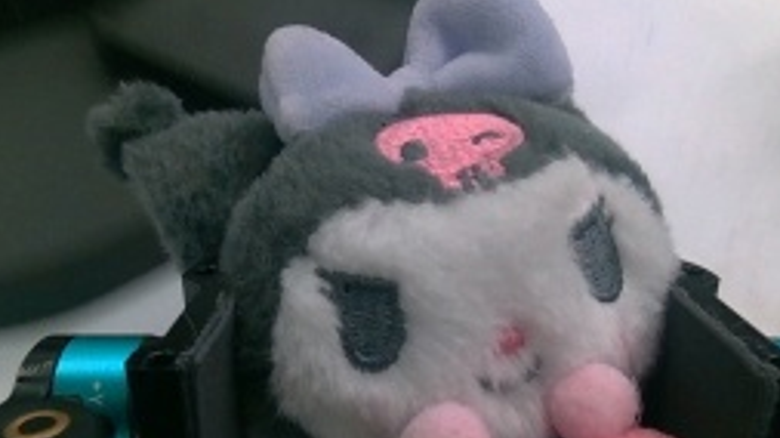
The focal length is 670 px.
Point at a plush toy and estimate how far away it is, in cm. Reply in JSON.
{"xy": [470, 387], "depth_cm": 8.1}
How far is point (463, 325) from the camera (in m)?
0.081
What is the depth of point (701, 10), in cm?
38.7
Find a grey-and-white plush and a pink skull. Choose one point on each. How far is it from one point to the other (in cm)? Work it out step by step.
Grey-and-white plush: at (454, 325), depth: about 8.1 cm
Pink skull: at (448, 146), depth: about 9.0 cm
Difference in the image plane: about 2.3 cm
Depth difference = 9.0 - 8.1 = 0.9 cm
Straight-line distance = sqrt(difference in the image plane^2 + depth difference^2) = sqrt(2.3^2 + 0.9^2) = 2.5 cm
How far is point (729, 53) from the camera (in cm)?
36.3
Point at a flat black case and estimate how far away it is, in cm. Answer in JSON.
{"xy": [238, 16], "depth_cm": 30.4}
